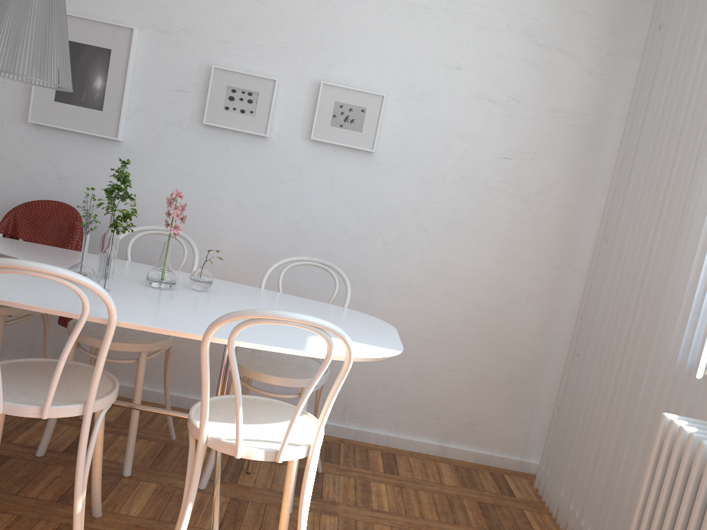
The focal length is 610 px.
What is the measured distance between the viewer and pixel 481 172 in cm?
298

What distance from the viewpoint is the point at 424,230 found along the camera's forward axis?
302 cm

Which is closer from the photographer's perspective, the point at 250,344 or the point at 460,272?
the point at 250,344

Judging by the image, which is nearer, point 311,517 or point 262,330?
point 262,330

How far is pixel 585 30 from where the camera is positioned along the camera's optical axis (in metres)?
2.90

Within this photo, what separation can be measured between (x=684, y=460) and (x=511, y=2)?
2167mm

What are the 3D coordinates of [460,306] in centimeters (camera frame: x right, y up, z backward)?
(54, -15, -307)

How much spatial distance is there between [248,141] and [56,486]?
5.54ft

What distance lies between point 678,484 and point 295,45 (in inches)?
93.0

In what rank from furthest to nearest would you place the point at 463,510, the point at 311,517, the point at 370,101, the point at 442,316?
the point at 442,316 > the point at 370,101 > the point at 463,510 > the point at 311,517

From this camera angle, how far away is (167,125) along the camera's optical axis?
2.93 m

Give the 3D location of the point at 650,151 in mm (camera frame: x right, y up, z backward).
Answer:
(1213, 508, -2504)

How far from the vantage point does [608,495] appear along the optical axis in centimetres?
228

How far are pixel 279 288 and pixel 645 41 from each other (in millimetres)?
1956

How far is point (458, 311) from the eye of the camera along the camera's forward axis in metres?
3.07

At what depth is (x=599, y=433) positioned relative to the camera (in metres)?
2.48

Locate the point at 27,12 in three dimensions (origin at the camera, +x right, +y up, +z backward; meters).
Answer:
(-0.98, 0.79, -1.84)

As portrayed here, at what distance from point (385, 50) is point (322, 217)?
846 millimetres

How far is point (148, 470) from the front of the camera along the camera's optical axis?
2.43m

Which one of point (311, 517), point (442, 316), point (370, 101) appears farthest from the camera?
point (442, 316)

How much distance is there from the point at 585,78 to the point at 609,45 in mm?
187

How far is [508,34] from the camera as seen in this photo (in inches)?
114

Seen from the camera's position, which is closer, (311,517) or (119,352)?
(311,517)
